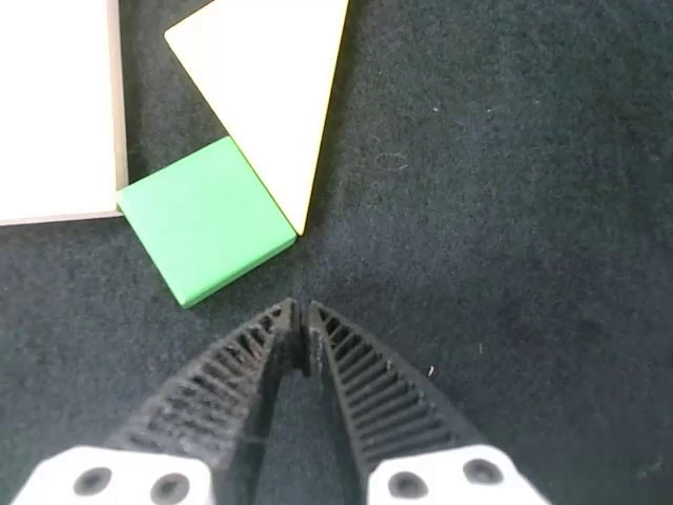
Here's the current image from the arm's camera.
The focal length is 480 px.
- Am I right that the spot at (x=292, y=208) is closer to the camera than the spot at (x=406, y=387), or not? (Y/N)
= N.
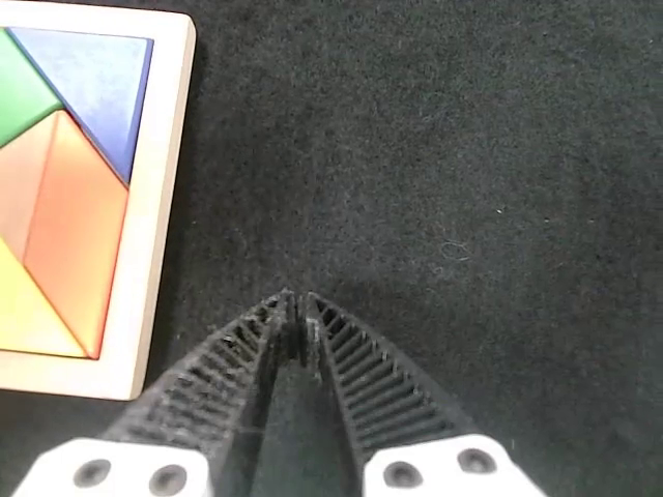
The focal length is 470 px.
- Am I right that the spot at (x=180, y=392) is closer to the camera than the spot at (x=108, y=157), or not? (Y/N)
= Y.
